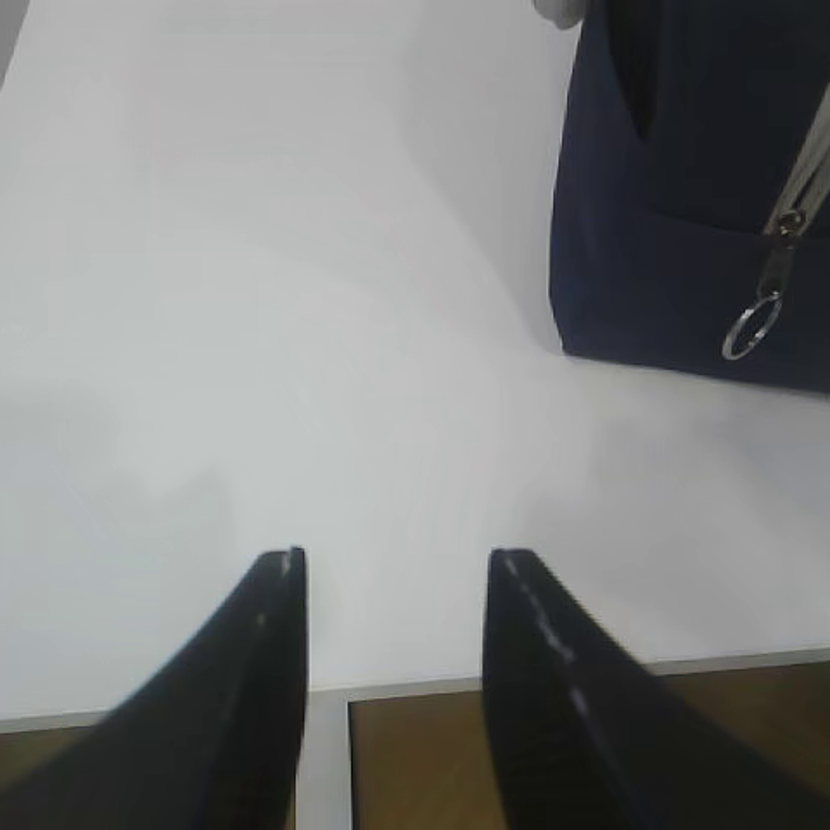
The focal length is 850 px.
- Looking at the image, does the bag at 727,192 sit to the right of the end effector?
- yes
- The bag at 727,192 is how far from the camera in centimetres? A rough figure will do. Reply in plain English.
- The picture puts the bag at 727,192 at a depth of 32cm.
